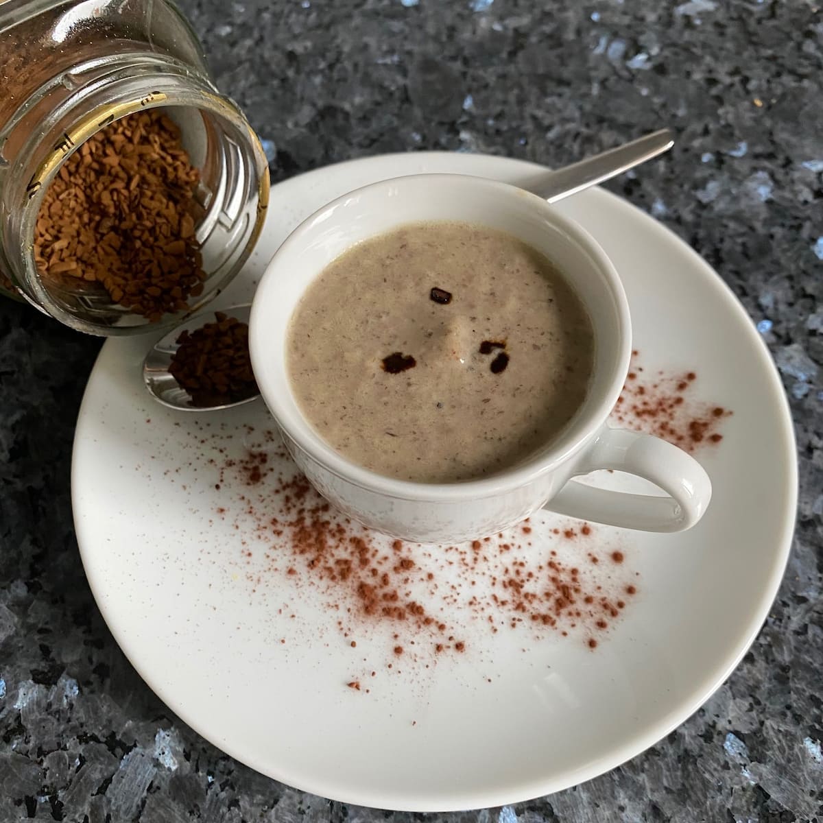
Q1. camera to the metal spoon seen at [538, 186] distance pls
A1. Approximately 0.344 m

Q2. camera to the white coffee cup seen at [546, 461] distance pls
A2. Approximately 0.271 m

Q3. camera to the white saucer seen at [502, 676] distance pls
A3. Approximately 0.292 m

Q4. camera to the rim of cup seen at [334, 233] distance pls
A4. Approximately 0.311 m

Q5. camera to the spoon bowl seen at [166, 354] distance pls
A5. Approximately 0.338 m

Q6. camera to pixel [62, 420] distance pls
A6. Approximately 0.350 m

